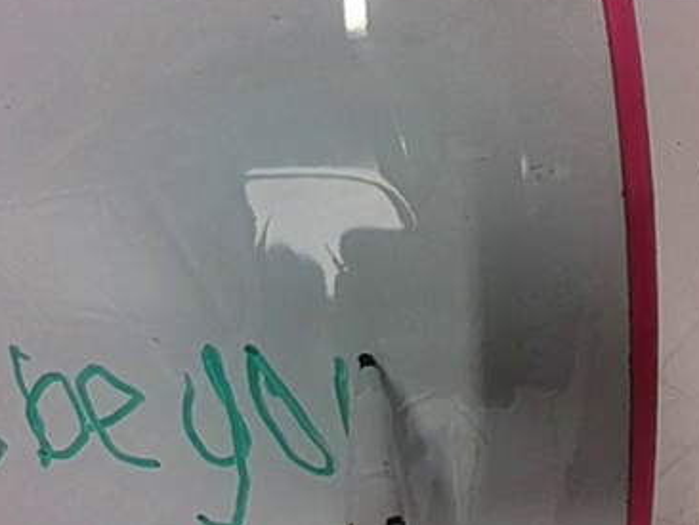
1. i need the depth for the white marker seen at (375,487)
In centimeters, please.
around 10.7 cm
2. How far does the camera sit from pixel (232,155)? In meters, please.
around 0.128 m
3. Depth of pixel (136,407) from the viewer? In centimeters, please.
around 14.8 cm
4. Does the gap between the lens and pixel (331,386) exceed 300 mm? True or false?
false
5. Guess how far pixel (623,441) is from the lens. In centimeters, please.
around 13.0 cm
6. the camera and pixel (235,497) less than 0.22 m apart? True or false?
true
